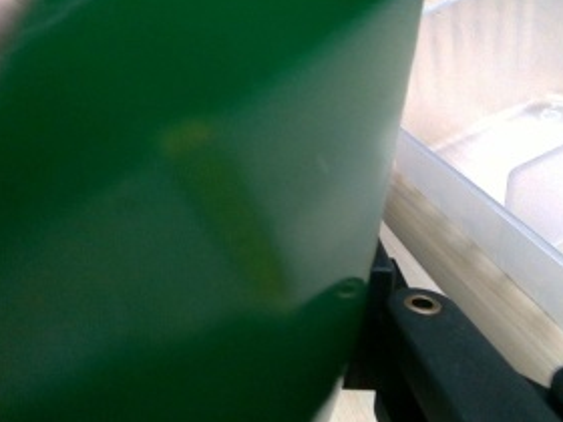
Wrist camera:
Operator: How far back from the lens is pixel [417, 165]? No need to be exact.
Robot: About 244 mm.
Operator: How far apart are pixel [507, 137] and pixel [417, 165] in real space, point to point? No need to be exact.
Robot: roughly 85 mm
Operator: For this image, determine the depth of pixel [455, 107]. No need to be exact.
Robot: 286 mm from the camera.
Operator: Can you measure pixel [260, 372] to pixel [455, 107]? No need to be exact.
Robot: About 268 mm.
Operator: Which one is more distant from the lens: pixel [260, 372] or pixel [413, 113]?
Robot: Pixel [413, 113].
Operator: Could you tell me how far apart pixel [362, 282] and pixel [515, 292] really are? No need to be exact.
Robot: Somewhere around 162 mm.
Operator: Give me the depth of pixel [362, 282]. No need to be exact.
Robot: The depth is 80 mm.
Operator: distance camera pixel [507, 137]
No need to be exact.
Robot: It's roughly 285 mm from the lens.
